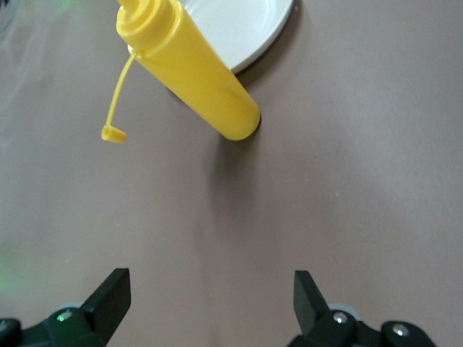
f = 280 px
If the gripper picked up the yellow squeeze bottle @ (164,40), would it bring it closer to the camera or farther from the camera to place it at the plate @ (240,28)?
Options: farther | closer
farther
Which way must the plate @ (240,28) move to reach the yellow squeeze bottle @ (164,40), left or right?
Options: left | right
left
